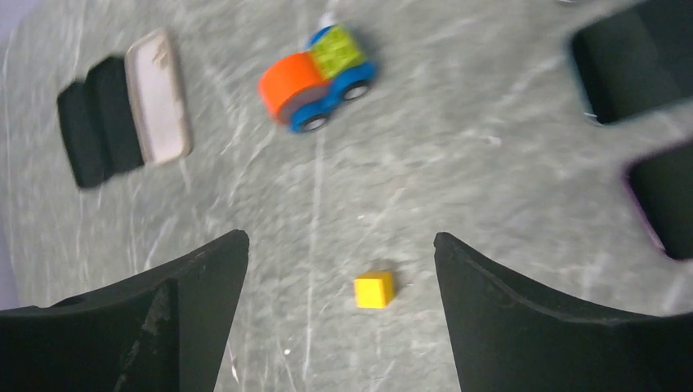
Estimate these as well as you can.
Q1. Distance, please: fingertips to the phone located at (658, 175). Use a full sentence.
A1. The Euclidean distance from the gripper fingertips to the phone located at (658, 175) is 21.9cm.

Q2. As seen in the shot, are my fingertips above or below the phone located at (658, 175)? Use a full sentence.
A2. In the shot, the fingertips are below the phone located at (658, 175).

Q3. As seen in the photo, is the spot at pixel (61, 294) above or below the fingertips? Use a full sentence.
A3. The spot at pixel (61, 294) appears below the fingertips in the photo.

